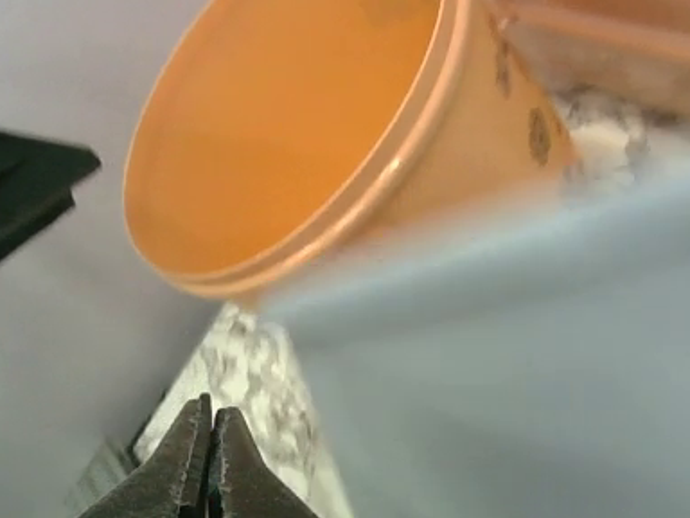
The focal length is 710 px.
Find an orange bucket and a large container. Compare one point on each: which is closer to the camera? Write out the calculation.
Orange bucket: at (344, 103), depth ≈ 47.6 cm
Large container: at (672, 0), depth ≈ 34.4 cm
Comparison: 34.4 < 47.6
Closer: large container
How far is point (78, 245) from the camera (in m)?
0.69
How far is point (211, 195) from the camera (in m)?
0.46
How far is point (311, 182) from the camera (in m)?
0.50
